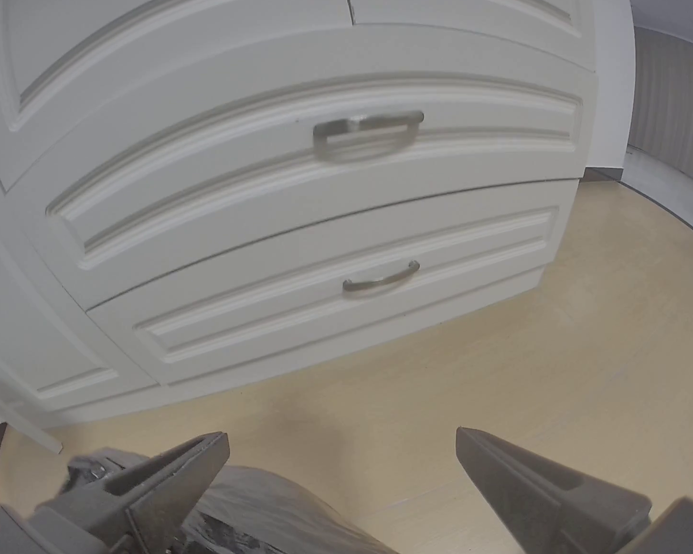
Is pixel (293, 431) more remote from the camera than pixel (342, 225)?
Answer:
Yes
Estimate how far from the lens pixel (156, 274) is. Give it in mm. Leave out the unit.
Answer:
240
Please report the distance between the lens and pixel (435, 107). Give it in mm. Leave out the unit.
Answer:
228
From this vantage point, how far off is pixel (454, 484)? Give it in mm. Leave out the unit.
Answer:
242
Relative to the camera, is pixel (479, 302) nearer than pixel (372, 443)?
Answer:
No
